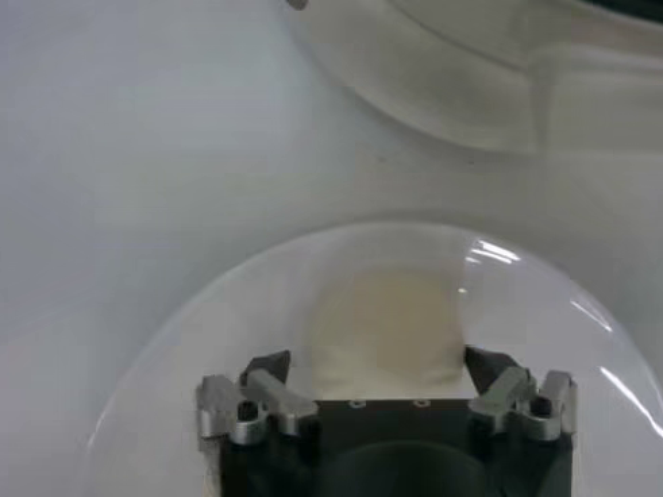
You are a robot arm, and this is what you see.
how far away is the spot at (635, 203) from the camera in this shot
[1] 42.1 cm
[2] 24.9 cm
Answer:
[2]
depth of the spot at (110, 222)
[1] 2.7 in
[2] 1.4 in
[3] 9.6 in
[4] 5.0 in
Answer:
[3]
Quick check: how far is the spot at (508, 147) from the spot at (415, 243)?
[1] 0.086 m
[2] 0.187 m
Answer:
[1]
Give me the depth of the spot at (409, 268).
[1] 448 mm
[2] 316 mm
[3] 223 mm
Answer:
[3]
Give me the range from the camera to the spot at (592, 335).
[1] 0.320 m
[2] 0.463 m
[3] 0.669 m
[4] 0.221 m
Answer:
[4]
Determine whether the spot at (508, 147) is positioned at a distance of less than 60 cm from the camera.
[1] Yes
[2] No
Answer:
[1]
